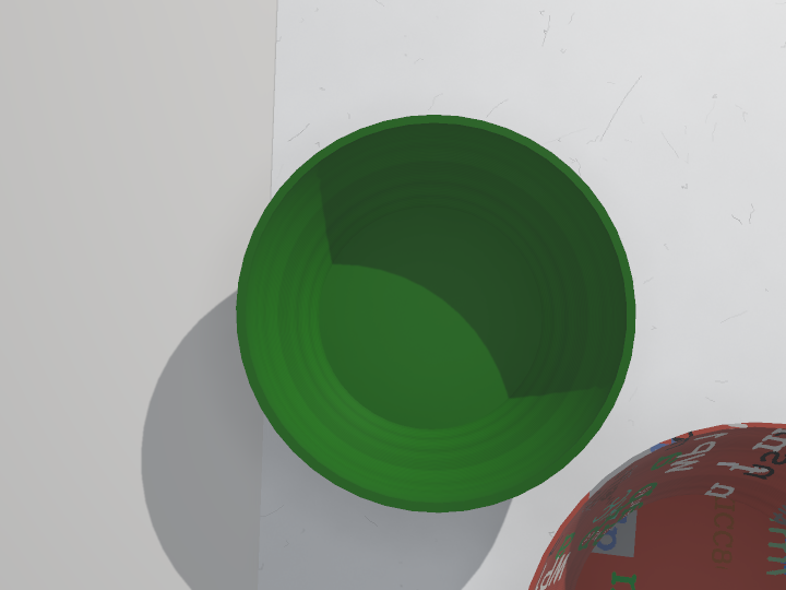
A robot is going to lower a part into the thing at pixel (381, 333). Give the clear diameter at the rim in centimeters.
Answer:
13.3 centimetres.
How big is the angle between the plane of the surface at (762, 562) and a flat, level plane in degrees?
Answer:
0°.
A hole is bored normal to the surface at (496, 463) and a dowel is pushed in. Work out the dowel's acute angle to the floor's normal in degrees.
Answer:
57°.
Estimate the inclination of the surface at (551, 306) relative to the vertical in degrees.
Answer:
39°.
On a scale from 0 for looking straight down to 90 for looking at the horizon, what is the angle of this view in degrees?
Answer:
7°.
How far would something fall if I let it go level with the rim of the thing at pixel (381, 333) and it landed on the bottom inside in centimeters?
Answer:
3.4 centimetres.
